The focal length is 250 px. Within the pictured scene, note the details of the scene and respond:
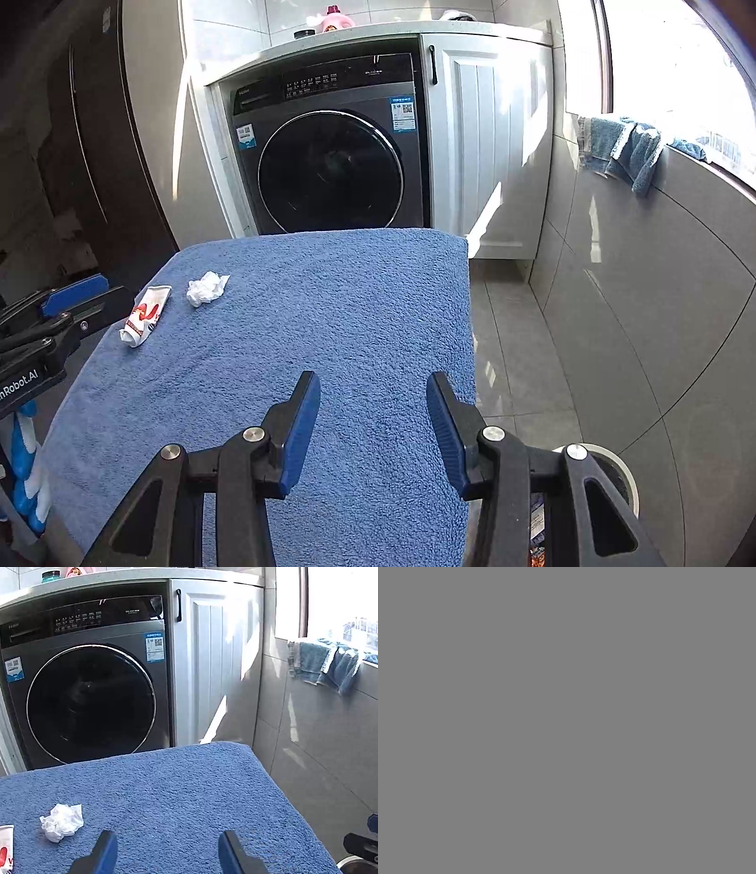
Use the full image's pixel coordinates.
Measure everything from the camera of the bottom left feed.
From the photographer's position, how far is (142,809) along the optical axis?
349 millimetres

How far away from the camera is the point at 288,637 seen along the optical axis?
3.046ft

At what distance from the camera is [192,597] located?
85.0 centimetres

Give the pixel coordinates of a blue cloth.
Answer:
(329, 666)

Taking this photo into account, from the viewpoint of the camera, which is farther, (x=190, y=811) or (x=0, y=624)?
(x=0, y=624)

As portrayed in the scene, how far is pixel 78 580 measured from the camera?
688 mm

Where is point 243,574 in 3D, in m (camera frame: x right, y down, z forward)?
(0.229, -0.612, 0.868)

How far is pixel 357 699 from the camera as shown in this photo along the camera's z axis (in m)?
0.61

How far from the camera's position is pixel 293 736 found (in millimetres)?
919

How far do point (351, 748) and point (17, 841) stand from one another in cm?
86.0

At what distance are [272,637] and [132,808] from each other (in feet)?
2.94

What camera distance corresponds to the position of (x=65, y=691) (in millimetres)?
778

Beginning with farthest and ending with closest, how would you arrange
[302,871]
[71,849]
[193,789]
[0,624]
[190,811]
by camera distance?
[0,624] → [193,789] → [190,811] → [71,849] → [302,871]

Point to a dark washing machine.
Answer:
[86,689]

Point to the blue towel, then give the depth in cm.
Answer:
[172,805], 36.2 cm

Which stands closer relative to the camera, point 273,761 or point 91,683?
point 91,683

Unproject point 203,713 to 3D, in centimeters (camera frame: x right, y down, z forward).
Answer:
(6.2, -3.1, 106.0)

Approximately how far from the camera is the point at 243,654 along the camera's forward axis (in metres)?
1.01

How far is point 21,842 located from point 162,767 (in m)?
0.28

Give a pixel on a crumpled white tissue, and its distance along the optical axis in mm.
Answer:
(62, 822), 285 mm

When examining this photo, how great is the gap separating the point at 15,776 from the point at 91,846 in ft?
0.93
